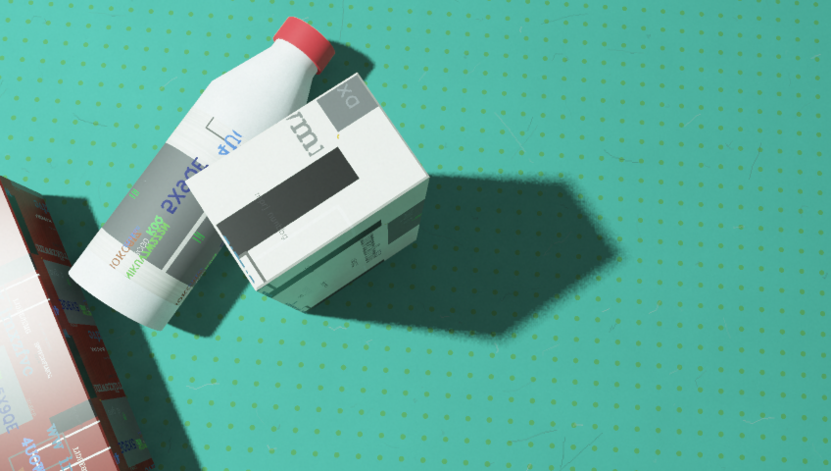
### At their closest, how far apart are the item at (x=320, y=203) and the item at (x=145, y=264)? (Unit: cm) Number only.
0.9

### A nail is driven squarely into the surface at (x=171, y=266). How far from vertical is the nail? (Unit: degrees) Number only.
43

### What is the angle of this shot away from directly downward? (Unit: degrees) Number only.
9

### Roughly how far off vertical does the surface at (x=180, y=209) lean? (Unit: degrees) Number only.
74

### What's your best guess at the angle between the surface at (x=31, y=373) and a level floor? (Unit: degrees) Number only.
0

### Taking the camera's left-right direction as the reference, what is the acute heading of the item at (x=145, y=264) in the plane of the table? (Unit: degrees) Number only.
56

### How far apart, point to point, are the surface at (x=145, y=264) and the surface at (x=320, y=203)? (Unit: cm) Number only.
13.3

